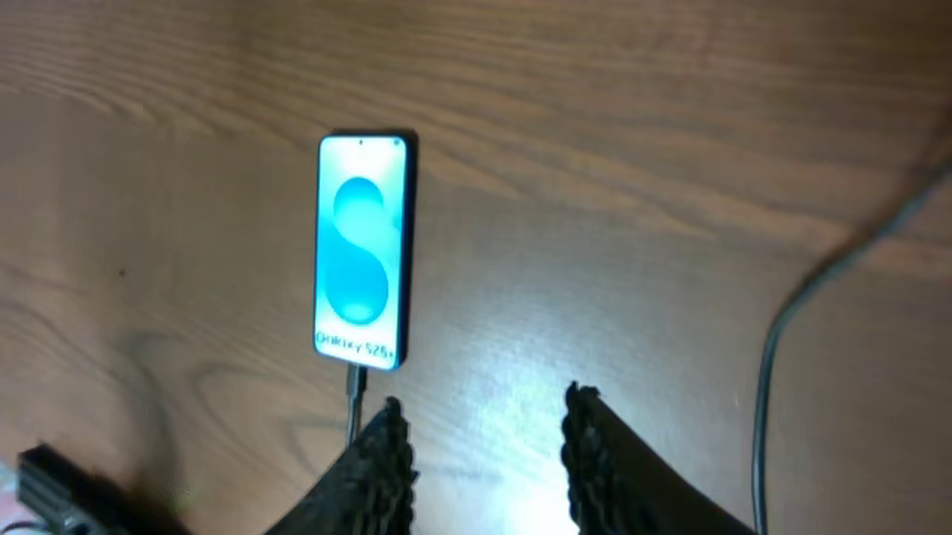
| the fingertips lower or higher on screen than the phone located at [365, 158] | lower |
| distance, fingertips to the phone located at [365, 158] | 25.9 cm |
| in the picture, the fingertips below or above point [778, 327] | below |
